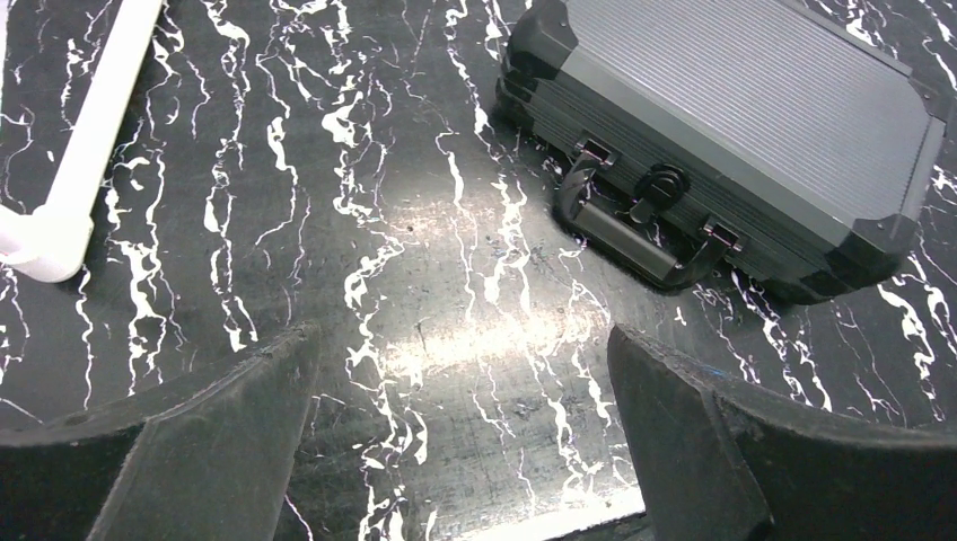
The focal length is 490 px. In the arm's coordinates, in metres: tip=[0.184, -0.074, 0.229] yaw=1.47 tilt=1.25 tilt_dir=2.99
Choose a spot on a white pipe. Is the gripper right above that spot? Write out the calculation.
White pipe: at (44, 237)
Spot straight below the gripper: (420, 408)
Gap right in the image ≈ -0.247 m
Gap up in the image ≈ 0.097 m
Image right, in the arm's axes = (cos(yaw), sin(yaw)) = (cos(1.47), sin(1.47)) = (0.101, 0.995)
Image up, in the arm's axes = (-sin(yaw), cos(yaw)) = (-0.995, 0.101)
Move = gap right × image right + gap up × image up = -0.247 × (0.101, 0.995) + 0.097 × (-0.995, 0.101) = (-0.121, -0.236) m
Goal = tip + move = (0.184, -0.074) + (-0.121, -0.236) = (0.063, -0.310) m
Distance to move = √((-0.121)² + (-0.236)²) = 0.265 m
Lined up (within 0.02 m)? 0.265 ≥ 0.02, so no
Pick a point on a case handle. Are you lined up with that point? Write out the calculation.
Case handle: at (673, 275)
Spot straight below the gripper: (420, 408)
Gap right in the image ≈ 0.198 m
Gap up in the image ≈ 0.105 m
Image right, in the arm's axes = (cos(yaw), sin(yaw)) = (cos(1.47), sin(1.47)) = (0.101, 0.995)
Image up, in the arm's axes = (-sin(yaw), cos(yaw)) = (-0.995, 0.101)
Move = gap right × image right + gap up × image up = 0.198 × (0.101, 0.995) + 0.105 × (-0.995, 0.101) = (-0.084, 0.208) m
Goal = tip + move = (0.184, -0.074) + (-0.084, 0.208) = (0.100, 0.134) m
Distance to move = √((-0.084)² + 0.208²) = 0.224 m
Lined up (within 0.02 m)? 0.224 ≥ 0.02, so no
